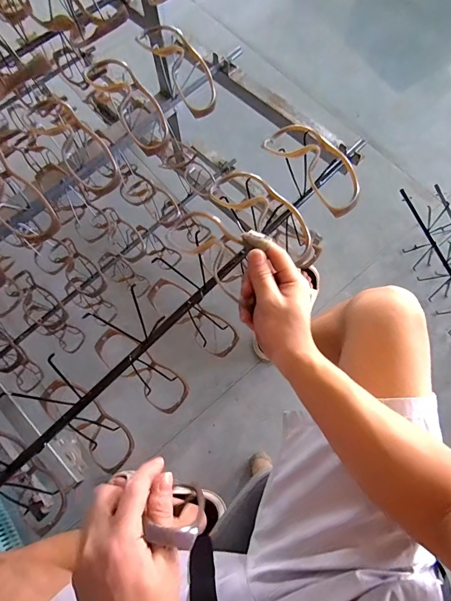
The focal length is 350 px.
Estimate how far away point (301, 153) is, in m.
0.379
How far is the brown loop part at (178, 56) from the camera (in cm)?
44.7
